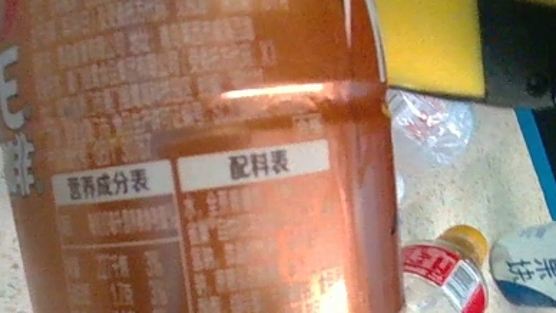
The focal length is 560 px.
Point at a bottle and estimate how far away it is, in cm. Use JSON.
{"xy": [188, 69], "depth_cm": 5.8}
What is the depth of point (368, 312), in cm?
6.7
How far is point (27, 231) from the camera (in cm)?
6.8
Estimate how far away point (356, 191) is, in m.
0.065
